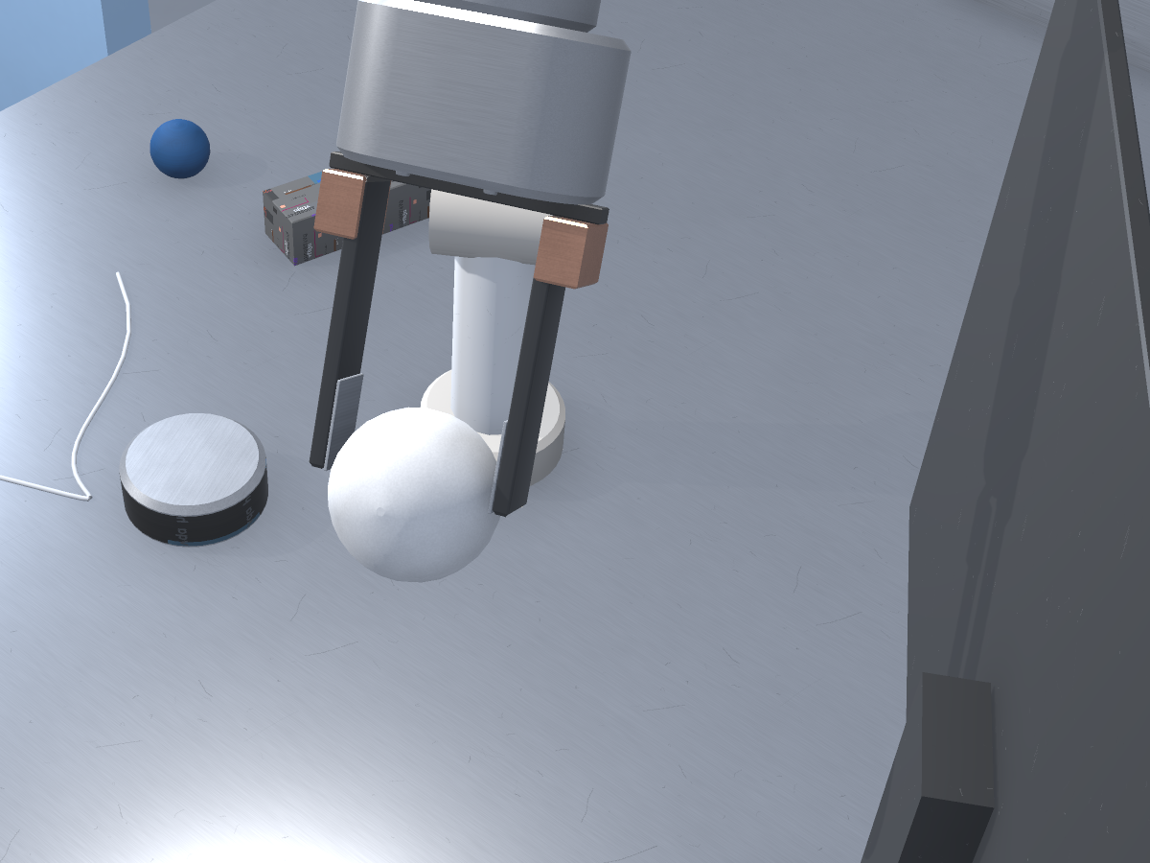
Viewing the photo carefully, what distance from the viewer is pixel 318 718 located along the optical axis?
37.86 inches

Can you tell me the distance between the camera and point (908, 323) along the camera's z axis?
4.060ft

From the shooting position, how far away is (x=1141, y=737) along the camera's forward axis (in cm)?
45.2

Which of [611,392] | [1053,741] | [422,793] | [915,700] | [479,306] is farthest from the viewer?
[611,392]

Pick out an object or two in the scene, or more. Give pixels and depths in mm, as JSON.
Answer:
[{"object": "ball", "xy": [413, 495], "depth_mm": 647}]

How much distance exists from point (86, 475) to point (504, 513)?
500 millimetres

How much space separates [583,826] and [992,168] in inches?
27.21

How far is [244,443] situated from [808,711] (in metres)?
0.36

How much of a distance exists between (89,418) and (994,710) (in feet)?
2.17

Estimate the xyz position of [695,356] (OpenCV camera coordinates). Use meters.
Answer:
(0.081, -0.051, 1.197)

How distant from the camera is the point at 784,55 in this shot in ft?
4.85

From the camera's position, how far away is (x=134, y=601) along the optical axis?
1011 millimetres

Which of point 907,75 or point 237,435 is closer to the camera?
point 237,435

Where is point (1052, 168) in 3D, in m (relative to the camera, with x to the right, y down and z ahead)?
(0.185, -0.102, 0.692)

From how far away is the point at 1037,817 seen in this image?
552 mm

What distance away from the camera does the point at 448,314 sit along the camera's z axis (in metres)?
1.21

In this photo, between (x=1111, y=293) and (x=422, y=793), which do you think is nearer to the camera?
(x=1111, y=293)

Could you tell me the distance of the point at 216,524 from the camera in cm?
103.1
